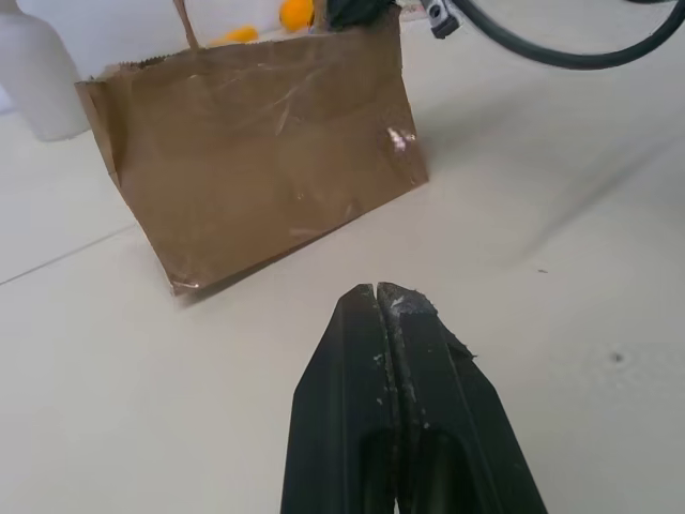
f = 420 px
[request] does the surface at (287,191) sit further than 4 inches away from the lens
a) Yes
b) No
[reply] a
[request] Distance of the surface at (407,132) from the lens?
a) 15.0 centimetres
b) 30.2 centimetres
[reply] b
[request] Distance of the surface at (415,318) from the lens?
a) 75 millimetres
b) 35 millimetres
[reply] a
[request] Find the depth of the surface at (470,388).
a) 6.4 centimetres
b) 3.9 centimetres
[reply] a
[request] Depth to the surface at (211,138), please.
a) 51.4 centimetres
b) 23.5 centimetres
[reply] b
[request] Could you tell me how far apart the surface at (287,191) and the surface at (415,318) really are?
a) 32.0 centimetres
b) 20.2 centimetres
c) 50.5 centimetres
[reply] b
